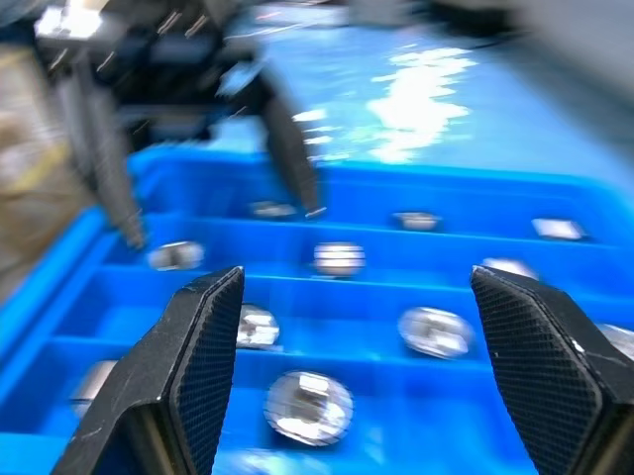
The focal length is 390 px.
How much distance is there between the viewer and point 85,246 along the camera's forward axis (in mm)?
206

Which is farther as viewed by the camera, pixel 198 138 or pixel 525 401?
pixel 198 138

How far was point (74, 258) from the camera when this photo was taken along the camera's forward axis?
0.20 meters

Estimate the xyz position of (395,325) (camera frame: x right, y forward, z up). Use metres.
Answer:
(0.047, 0.216, -0.048)

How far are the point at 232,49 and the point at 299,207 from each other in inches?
2.60

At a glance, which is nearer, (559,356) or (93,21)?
(559,356)

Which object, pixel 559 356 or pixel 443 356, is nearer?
pixel 559 356

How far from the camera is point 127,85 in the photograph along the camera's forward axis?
0.482 ft

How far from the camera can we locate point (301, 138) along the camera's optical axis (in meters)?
0.15

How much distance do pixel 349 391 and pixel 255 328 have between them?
0.06 m

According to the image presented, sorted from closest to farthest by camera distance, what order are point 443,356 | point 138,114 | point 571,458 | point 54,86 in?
1. point 571,458
2. point 54,86
3. point 138,114
4. point 443,356

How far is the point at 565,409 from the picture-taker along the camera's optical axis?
6.5cm

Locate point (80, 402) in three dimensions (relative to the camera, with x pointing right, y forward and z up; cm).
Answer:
(-9.6, 16.3, -6.9)

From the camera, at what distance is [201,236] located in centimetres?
24.3

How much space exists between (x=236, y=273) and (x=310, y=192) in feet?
0.19

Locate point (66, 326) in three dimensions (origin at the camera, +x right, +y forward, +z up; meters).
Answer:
(-0.114, 0.182, -0.041)

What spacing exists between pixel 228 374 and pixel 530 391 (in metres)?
0.06

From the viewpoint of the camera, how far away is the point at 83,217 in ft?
0.73

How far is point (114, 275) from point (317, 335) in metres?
0.12

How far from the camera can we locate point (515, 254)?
0.792ft

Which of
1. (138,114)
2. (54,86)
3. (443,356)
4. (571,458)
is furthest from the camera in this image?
(443,356)

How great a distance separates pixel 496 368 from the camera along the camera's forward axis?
0.297 feet

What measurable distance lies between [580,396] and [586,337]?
0.035 ft
